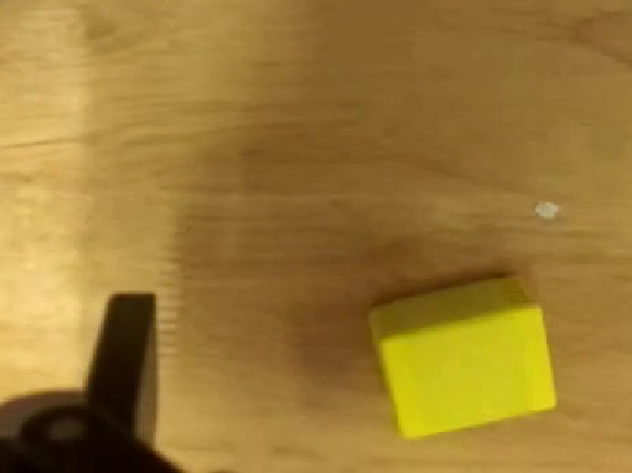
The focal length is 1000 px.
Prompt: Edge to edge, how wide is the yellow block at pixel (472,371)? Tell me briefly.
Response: About 4 cm, judging by the image.

